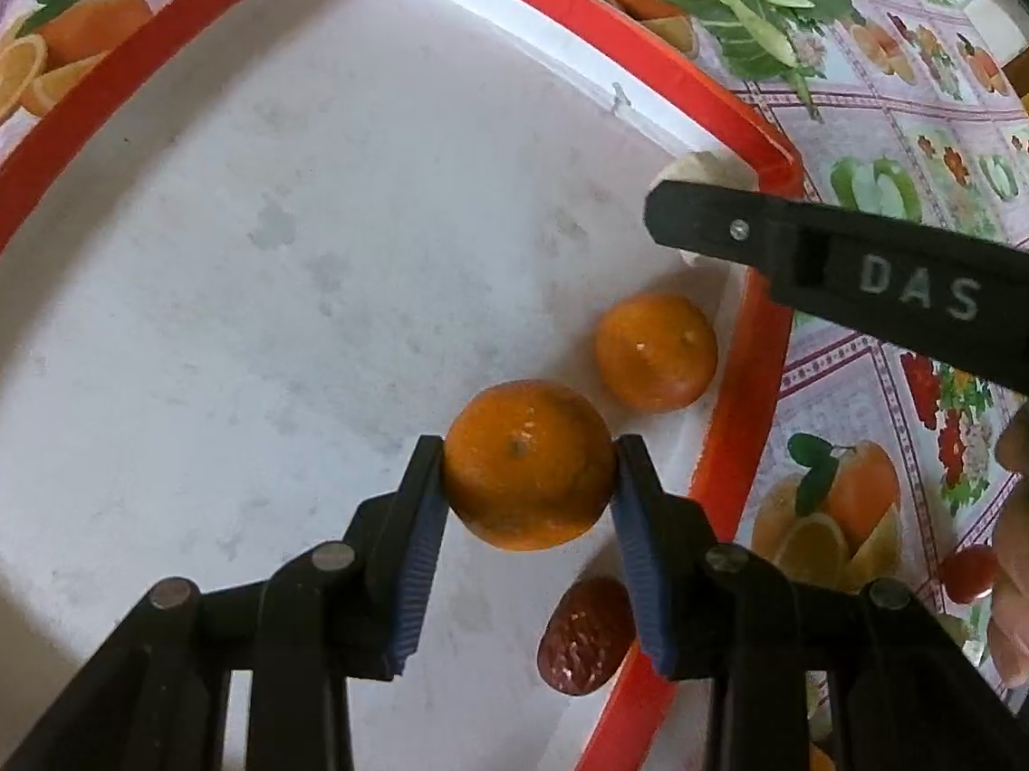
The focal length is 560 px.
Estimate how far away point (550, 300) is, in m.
0.158
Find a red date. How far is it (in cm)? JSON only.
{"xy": [588, 637], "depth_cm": 11.4}
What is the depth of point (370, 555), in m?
0.080
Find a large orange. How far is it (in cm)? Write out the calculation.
Position in the image: (527, 450)
Edges: (444, 465), (614, 465)
Size in pixels = 614 − 444 = 170 px
True size ≈ 3.4 cm
Depth = focal length × true size ÷ size in pixels = 560 × 3.4 ÷ 170 = 11.2 cm
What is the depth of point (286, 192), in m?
0.142
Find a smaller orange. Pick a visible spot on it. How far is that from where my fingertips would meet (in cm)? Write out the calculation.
Where the fingertips would meet: at (526, 451), depth ≈ 13.1 cm
Smaller orange: at (653, 339), depth ≈ 13.9 cm
Forward = object depth − fingertip depth = 13.9 − 13.1 = 0.8 cm
Right of the fingertips ≈ 3.2 cm
Down from the fingertips ≈ -2.6 cm
Straight-line distance = √(forward² + right² + down²) = √(0.8² + 3.2² + (-2.6)²) = 4.2 cm
